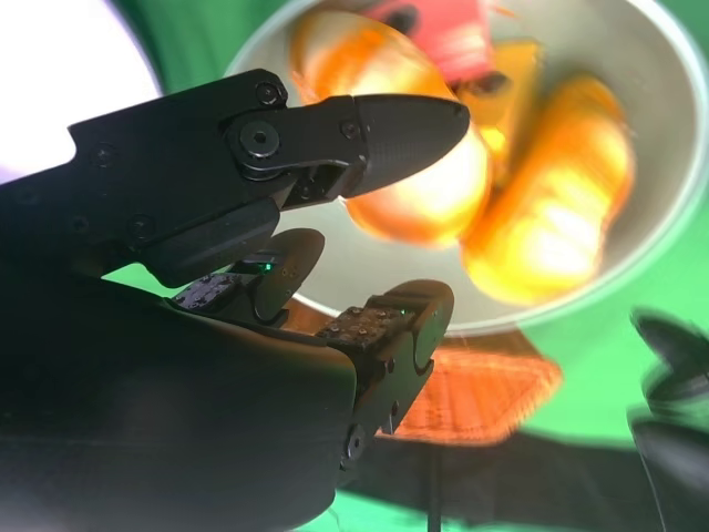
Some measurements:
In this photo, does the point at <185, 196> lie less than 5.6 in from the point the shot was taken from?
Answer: yep
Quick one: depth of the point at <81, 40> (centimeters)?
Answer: 22.9
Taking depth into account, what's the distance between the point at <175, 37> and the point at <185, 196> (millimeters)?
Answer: 205
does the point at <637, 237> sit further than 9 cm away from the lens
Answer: yep
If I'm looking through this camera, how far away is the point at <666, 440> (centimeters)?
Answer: 18.9
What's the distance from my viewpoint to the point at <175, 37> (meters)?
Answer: 0.230
